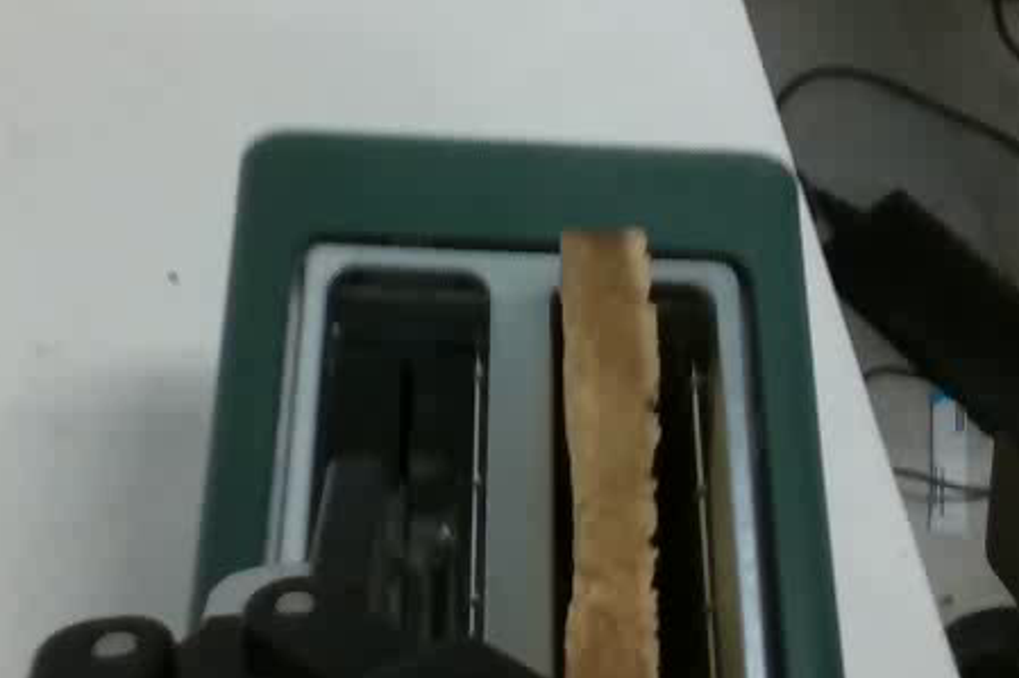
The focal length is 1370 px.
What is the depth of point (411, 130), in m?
0.519
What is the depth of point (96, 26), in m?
0.537
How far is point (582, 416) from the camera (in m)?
0.226
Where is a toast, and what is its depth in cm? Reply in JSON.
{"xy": [604, 456], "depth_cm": 21.9}
